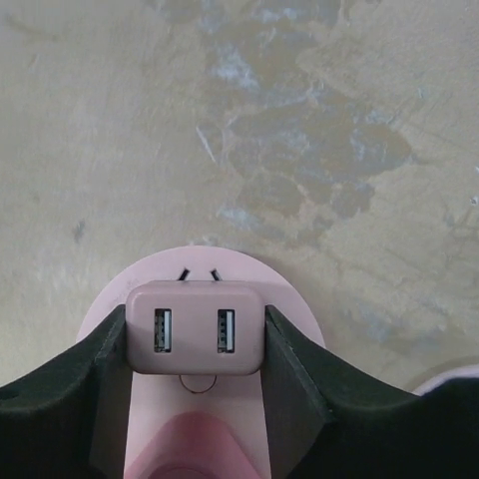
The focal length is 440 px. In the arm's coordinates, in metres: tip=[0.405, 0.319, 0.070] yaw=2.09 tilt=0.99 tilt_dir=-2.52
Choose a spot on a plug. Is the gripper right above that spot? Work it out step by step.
Plug: at (194, 319)
Going straight down, the gripper lands at: (198, 322)
Error right in the image ~ 0.003 m
Error up in the image ~ 0.001 m
Image right, in the arm's axes = (cos(yaw), sin(yaw)) = (cos(2.09), sin(2.09)) = (-0.496, 0.868)
Image up, in the arm's axes = (-sin(yaw), cos(yaw)) = (-0.868, -0.496)
Move = error right * image right + error up * image up = 0.003 * (-0.496, 0.868) + 0.001 * (-0.868, -0.496) = (-0.002, 0.002) m
Goal = tip + move = (0.405, 0.319) + (-0.002, 0.002) = (0.403, 0.321) m
Length of the move = sqrt((-0.002)**2 + 0.002**2) = 0.003 m
Lined up (within 0.02 m)? 0.003 < 0.02, so yes
